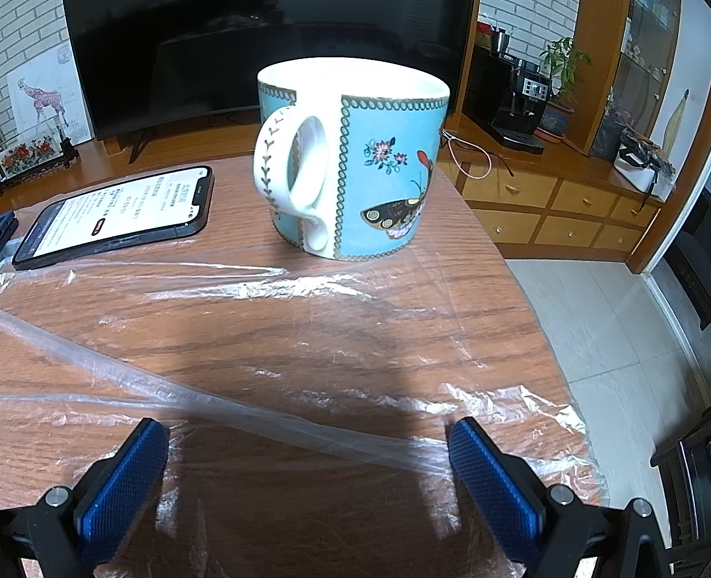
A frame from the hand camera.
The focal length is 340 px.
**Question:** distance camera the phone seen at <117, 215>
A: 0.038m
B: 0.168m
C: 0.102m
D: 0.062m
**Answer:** B

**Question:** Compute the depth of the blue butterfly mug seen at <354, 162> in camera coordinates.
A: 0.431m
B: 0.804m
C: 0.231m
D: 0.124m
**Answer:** D

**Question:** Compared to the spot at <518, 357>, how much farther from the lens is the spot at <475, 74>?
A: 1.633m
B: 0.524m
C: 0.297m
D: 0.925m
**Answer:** D

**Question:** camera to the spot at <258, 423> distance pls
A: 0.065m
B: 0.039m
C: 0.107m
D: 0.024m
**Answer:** C

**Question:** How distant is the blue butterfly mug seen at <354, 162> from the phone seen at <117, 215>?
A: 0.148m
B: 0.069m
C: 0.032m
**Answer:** A

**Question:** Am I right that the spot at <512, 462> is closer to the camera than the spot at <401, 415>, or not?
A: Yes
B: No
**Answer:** A

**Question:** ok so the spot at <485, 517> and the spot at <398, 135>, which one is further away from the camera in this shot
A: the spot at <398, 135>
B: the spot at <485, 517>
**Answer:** A

